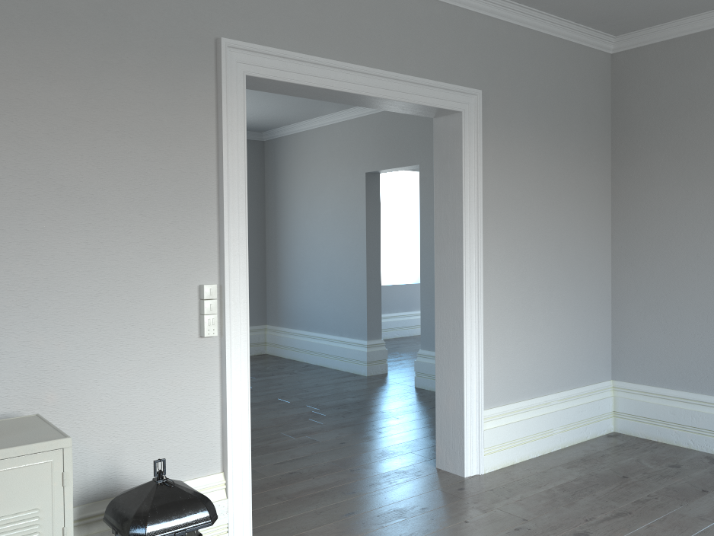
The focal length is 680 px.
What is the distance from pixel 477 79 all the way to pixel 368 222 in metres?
3.15

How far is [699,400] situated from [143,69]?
150 inches

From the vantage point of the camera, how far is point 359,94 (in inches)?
131

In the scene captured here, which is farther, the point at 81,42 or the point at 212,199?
the point at 212,199

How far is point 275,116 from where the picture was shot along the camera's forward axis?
7301 mm

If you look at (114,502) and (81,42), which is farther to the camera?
(81,42)

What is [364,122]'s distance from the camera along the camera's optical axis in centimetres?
687

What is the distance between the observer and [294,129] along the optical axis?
7.81 m

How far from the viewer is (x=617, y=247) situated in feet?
15.6

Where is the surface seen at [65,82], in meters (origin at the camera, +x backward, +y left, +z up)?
(-2.46, 1.07, 0.68)

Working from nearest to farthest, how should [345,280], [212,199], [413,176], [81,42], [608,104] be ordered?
1. [81,42]
2. [212,199]
3. [608,104]
4. [345,280]
5. [413,176]

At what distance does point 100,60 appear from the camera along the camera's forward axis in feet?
8.33

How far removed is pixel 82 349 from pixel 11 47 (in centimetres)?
111

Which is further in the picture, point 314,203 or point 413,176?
point 413,176

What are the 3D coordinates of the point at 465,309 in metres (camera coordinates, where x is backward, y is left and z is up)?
(-3.83, -0.61, -0.23)

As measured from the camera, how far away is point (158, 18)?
2683mm

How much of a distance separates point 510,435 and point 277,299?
4.64 meters

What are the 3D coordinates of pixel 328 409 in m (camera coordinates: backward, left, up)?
(-5.49, 0.23, -1.15)

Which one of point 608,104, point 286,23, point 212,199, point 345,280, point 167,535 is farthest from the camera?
point 345,280

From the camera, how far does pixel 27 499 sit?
6.33ft

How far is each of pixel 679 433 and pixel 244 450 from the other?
9.79 feet

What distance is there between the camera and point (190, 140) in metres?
2.78

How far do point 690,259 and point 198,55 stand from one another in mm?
3321
